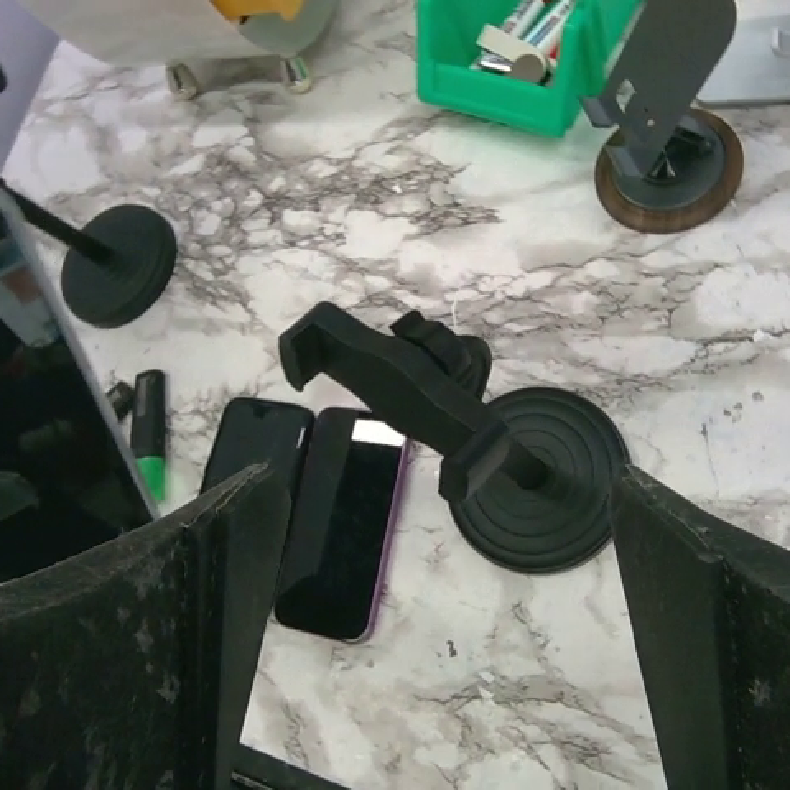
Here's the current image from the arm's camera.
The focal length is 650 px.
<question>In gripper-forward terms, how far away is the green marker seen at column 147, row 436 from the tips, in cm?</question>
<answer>20.9 cm</answer>
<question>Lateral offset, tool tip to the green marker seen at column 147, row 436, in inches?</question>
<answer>left: 9.2 in</answer>
